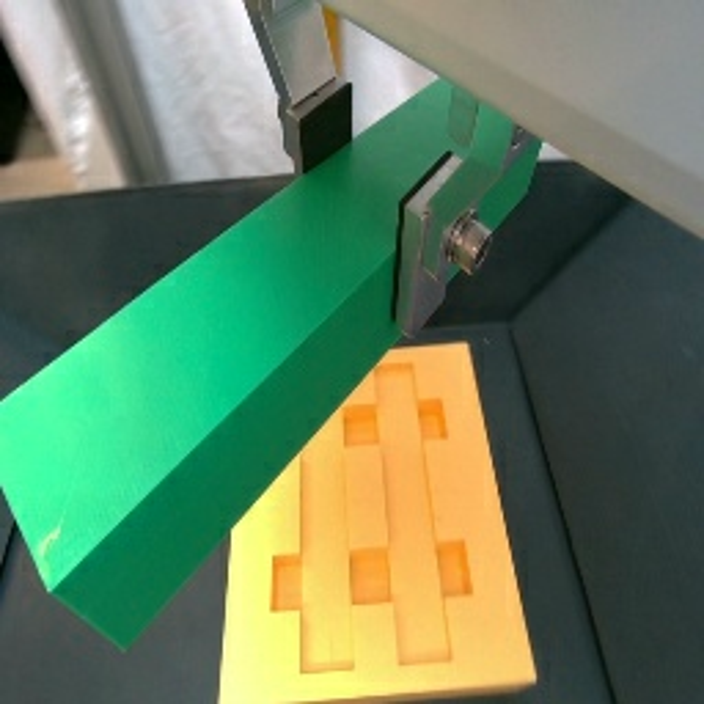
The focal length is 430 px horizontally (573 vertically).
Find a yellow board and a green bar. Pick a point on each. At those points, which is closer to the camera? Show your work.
Yellow board: at (378, 565), depth ≈ 35.8 cm
Green bar: at (138, 452), depth ≈ 9.8 cm
Depths: 9.8 < 35.8
Answer: green bar
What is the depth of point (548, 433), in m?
0.439
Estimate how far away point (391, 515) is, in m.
0.372
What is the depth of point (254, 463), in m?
0.121
